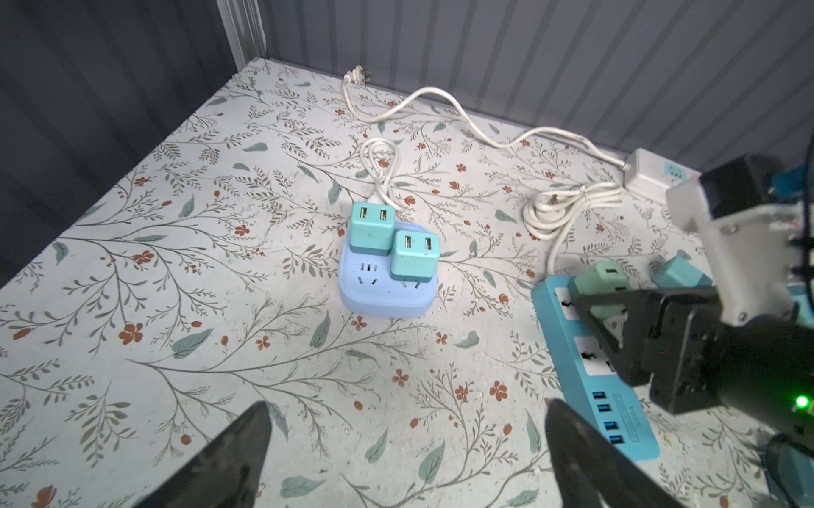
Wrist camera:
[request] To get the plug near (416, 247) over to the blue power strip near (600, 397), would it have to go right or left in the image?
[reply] Right
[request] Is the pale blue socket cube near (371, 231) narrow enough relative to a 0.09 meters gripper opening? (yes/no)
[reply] Yes
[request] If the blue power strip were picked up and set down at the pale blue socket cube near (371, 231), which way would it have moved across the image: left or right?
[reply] Left
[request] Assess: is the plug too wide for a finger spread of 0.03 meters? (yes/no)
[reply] Yes
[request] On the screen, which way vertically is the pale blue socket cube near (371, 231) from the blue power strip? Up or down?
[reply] Up
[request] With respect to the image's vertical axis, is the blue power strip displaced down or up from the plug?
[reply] Down
